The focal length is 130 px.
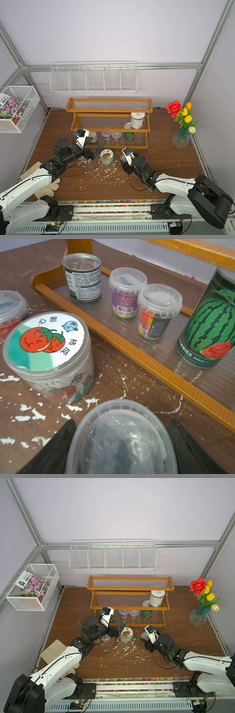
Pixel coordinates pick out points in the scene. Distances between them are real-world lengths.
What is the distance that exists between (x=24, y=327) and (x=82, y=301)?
167 millimetres

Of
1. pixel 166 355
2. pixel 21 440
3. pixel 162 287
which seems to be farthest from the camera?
pixel 166 355

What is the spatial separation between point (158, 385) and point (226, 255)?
6.37 inches

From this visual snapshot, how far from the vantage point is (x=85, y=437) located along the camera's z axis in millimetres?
86

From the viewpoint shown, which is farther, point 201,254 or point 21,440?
point 21,440

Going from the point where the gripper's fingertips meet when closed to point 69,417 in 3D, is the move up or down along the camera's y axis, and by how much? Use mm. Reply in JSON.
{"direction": "down", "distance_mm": 27}

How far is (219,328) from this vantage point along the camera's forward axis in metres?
0.156

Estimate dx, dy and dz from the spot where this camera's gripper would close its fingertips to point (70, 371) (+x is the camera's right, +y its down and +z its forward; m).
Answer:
(-0.050, -0.034, 0.037)

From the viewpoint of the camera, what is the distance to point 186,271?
0.425 meters

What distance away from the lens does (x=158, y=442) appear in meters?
0.086

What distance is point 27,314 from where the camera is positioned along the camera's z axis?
0.711 feet

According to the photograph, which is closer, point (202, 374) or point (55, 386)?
point (55, 386)

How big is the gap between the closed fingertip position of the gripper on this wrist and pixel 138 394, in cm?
10.8

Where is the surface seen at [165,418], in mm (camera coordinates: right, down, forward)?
(67, 80, 182)

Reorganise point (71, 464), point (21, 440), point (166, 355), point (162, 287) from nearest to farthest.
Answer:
point (71, 464) → point (21, 440) → point (162, 287) → point (166, 355)

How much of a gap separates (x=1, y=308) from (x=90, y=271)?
6.01 inches

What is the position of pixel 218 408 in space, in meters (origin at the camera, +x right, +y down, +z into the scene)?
(0.133, 0.064, 0.171)

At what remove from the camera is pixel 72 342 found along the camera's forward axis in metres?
0.137

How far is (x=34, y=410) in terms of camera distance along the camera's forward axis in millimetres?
181

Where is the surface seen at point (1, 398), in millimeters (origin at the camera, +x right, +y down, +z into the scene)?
(-161, 54, 188)

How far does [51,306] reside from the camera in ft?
0.985

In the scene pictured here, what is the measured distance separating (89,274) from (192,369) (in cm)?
24.7

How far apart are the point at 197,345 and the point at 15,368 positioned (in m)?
0.221

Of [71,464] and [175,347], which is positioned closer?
[71,464]

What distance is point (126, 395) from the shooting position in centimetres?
19.7

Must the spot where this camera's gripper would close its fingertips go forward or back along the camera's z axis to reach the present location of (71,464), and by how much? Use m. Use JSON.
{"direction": "back", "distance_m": 0.027}

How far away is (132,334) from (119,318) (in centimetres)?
5.1
